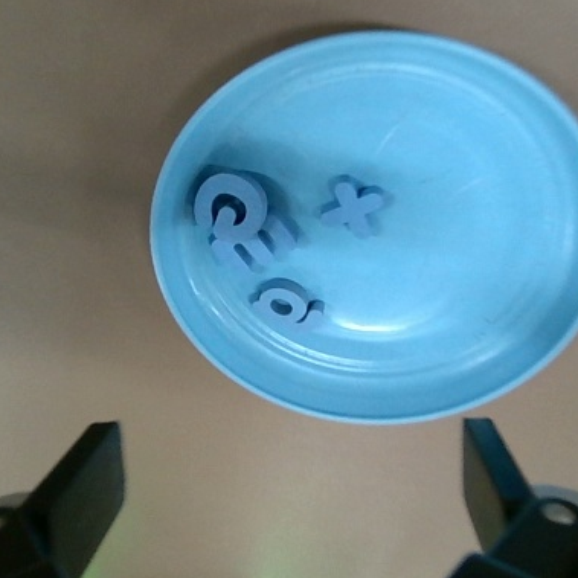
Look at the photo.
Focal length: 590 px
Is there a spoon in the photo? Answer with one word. No
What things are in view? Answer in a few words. Blue plate, small blue letter-like pieces, black gripper fingers, tan surface
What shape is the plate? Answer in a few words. Round or slightly oval
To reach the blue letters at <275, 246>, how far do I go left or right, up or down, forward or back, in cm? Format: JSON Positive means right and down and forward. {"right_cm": -1.4, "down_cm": -3.4, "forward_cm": 10.9}
